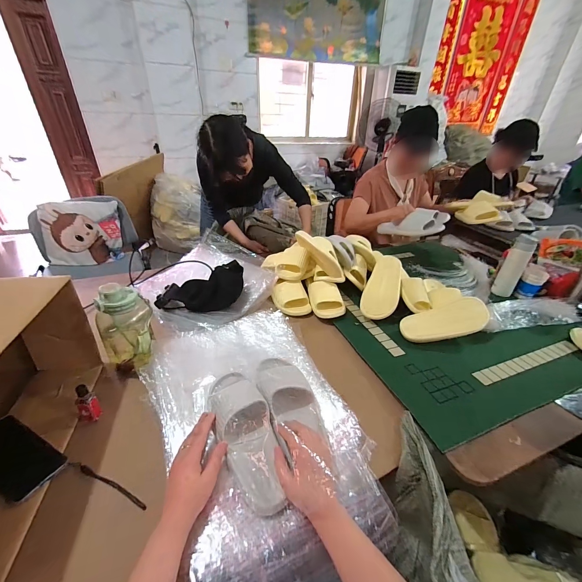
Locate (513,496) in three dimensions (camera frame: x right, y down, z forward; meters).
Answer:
(0.499, 0.463, 0.623)

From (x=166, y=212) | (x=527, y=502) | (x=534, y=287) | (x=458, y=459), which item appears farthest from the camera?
(x=166, y=212)

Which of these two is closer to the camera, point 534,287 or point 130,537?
point 130,537

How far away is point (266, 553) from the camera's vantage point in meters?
0.395

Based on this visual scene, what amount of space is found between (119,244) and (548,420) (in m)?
1.933

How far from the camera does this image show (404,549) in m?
0.525

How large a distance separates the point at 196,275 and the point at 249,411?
63.7 centimetres

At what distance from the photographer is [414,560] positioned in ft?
1.658

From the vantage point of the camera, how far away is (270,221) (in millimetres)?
1506

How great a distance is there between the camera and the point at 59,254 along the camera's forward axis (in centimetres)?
147.3

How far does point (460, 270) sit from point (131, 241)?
5.862 ft

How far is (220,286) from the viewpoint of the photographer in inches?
32.82

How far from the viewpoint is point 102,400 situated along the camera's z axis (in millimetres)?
600

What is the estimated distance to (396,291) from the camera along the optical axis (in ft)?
2.917

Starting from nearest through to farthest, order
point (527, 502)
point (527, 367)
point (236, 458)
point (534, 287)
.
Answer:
point (236, 458) < point (527, 502) < point (527, 367) < point (534, 287)

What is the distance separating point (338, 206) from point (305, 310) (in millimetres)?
1133

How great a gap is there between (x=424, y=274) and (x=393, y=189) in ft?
1.601

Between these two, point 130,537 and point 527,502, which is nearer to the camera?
point 130,537

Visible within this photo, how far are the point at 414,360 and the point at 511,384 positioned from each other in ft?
0.762

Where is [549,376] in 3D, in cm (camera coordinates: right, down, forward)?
(66.1, 21.8, 71.0)

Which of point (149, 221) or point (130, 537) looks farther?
point (149, 221)

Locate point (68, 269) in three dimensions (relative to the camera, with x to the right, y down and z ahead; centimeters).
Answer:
(-122.2, -11.7, 152.2)

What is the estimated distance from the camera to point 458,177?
2006 millimetres
